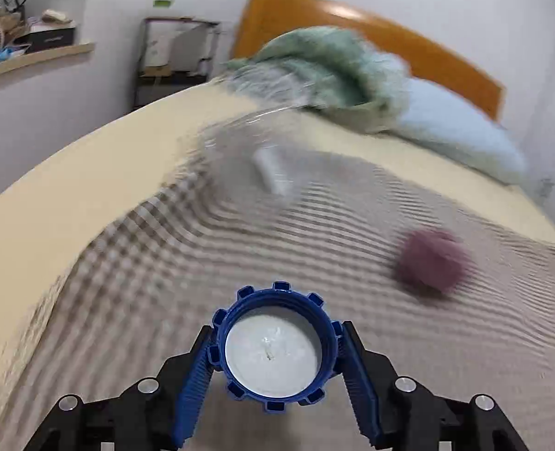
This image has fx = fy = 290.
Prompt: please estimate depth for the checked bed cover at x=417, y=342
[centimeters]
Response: 20.6

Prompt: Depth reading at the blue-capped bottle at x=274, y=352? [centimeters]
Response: 10.8

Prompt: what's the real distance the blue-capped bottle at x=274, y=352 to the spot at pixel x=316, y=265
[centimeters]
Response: 15.2

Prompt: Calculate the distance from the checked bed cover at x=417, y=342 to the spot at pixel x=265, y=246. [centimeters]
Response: 16.0

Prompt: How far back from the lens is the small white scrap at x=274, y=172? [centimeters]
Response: 32.3

